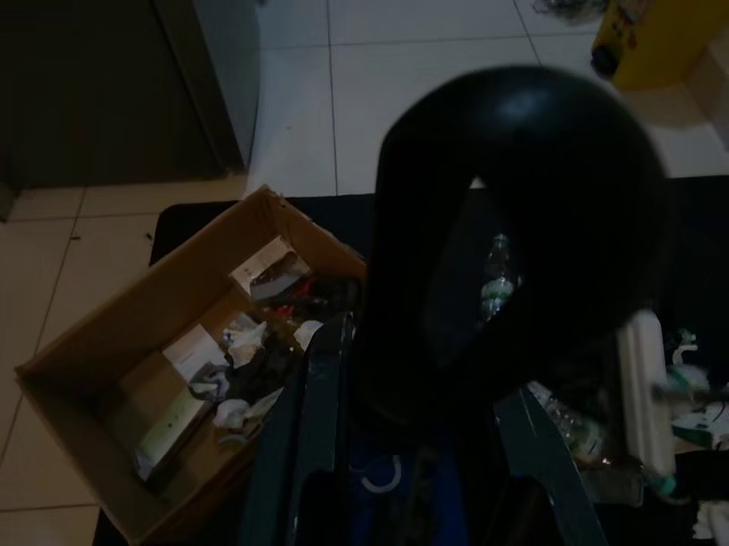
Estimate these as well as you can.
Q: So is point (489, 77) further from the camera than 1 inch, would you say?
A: yes
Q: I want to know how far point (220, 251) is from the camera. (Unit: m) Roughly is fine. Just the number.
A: 0.62
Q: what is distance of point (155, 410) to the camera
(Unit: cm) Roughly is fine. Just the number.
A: 60
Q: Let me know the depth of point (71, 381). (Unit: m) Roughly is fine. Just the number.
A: 0.55
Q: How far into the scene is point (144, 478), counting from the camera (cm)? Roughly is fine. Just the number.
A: 53
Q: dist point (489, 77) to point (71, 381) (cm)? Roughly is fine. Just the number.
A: 64
